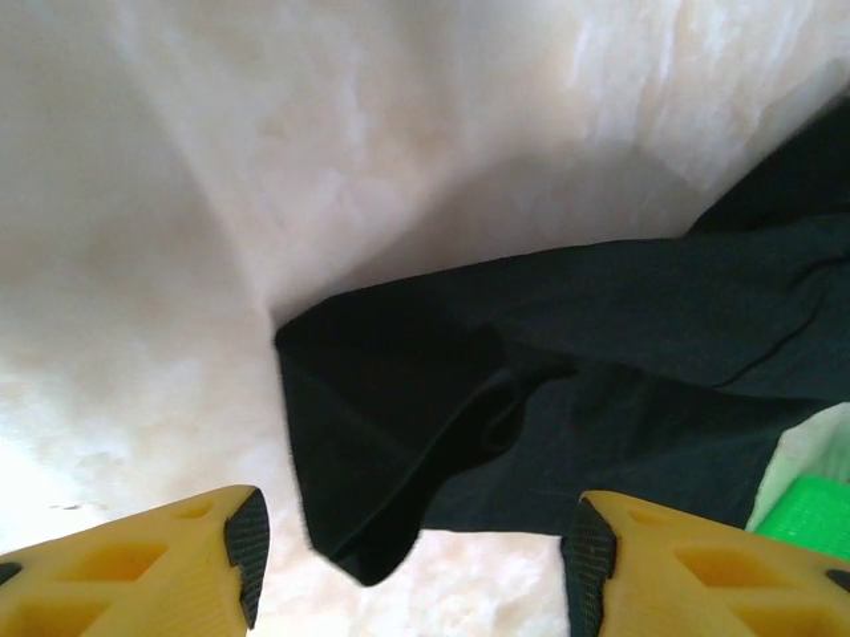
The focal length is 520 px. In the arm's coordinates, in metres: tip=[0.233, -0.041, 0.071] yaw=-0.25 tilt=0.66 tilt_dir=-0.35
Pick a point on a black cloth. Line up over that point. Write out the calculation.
Black cloth: at (393, 361)
Where the gripper would land: (296, 382)
Gap right in the image: about 0.025 m
Gap up in the image: about 0.000 m
Image right, in the arm's axes = (cos(yaw), sin(yaw)) = (cos(-0.25), sin(-0.25)) = (0.969, -0.247)
Image up, in the arm's axes = (-sin(yaw), cos(yaw)) = (0.247, 0.969)
Move = gap right * image right + gap up * image up = 0.025 * (0.969, -0.247) + 0.000 * (0.247, 0.969) = (0.024, -0.006) m
Goal = tip + move = (0.233, -0.041) + (0.024, -0.006) = (0.257, -0.047) m
Distance to move = sqrt(0.024^2 + (-0.006)^2) = 0.025 m
Already lined up (within 0.02 m)? 0.025 >= 0.02, so no
